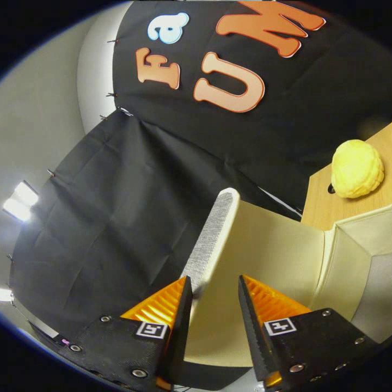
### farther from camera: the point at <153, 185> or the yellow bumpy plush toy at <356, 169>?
point at <153, 185>

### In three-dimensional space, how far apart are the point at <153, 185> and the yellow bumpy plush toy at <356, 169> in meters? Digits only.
0.870

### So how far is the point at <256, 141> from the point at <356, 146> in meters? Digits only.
0.492

